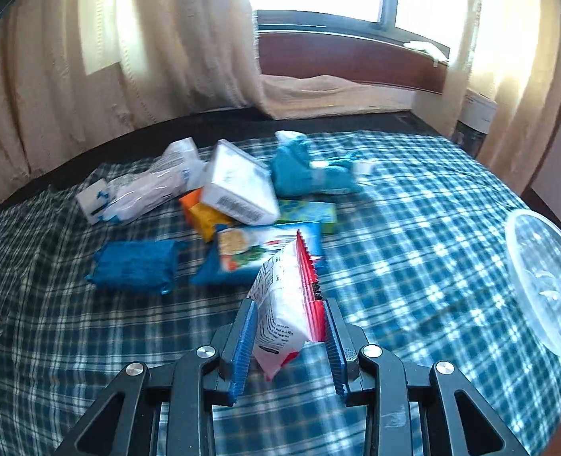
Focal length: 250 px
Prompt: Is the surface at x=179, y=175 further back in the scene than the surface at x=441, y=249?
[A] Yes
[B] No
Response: A

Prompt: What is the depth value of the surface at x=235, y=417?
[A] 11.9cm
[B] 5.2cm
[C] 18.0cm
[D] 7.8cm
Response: A

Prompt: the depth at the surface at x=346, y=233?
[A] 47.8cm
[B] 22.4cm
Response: B

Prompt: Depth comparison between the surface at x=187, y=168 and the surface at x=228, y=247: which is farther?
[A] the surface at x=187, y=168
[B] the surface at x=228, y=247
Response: A

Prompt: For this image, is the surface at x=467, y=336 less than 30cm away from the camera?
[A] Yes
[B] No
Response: A

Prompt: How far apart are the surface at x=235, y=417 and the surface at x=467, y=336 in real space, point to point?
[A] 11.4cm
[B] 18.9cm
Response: B

